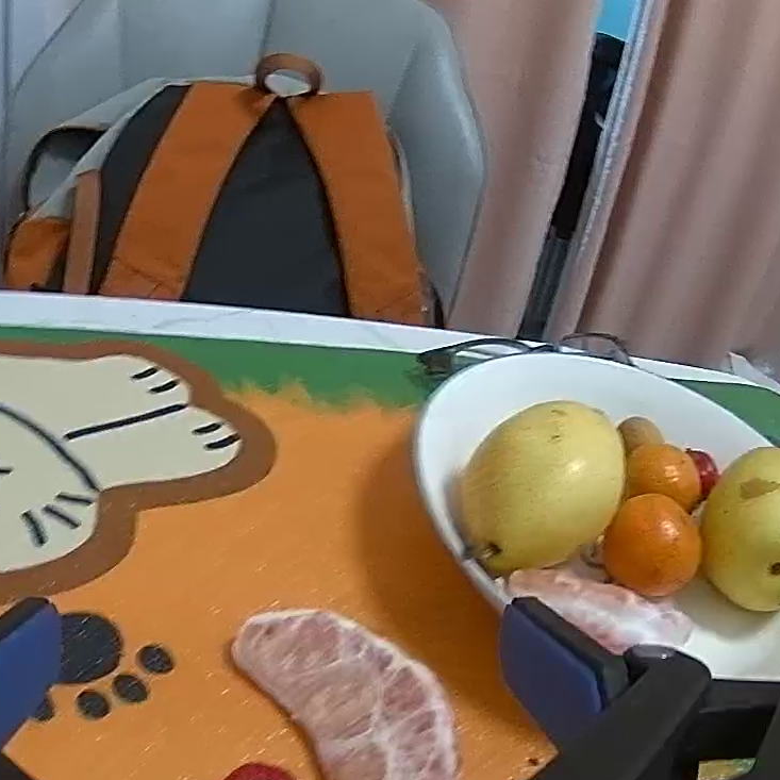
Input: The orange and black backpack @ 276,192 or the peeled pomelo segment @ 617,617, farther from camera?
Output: orange and black backpack
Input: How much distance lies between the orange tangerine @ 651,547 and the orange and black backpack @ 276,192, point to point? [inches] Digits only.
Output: 18.6
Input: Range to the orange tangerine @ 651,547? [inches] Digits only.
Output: 11.1
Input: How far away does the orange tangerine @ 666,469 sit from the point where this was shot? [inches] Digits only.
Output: 12.6
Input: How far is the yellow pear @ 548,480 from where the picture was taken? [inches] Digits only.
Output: 10.9
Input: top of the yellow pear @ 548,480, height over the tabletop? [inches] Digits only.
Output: 2.6
